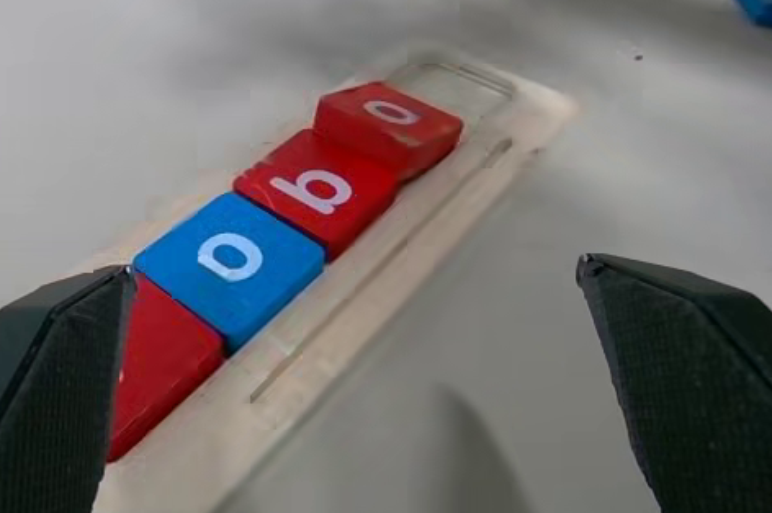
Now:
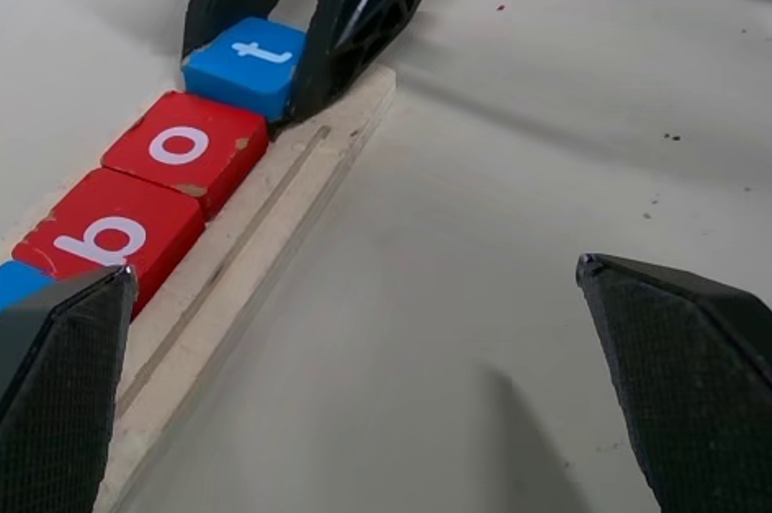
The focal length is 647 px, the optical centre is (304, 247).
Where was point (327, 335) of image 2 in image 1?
[452, 327]
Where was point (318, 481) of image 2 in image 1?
[436, 452]
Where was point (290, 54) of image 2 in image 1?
moved
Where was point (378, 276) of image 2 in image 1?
[502, 284]
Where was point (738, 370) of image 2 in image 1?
on the gripper
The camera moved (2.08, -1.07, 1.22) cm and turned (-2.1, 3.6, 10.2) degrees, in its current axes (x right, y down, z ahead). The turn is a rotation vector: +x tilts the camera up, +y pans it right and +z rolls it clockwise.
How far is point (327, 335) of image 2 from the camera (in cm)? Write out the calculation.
In image 1: (452, 327)
Lens distortion: small
Corrected for the turn = (452, 327) rotated by (2.1, -3.6, -10.2) degrees = (419, 279)
Parallax in x = 419 - 327 = 92 px
Pixels from centre = 419 - 304 = 115 px
Depth = (focal length * move right - pixels from centre * move ahead) / parallax = (647 * 2.08 - 115 * 1.22) / 92 = (1345.76 - 140.3) / 92 = 1205.46 / 92 = 13.1 cm
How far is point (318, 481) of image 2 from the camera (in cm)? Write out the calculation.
In image 1: (436, 452)
Lens distortion: small
Corrected for the turn = (436, 452) rotated by (2.1, -3.6, -10.2) degrees = (424, 402)
Parallax in x = 424 - 318 = 106 px
Pixels from centre = 424 - 304 = 120 px
Depth = (focal length * move right - pixels from centre * move ahead) / parallax = (647 * 2.08 - 120 * 1.22) / 106 = (1345.76 - 146.4) / 106 = 1199.36 / 106 = 11.3 cm
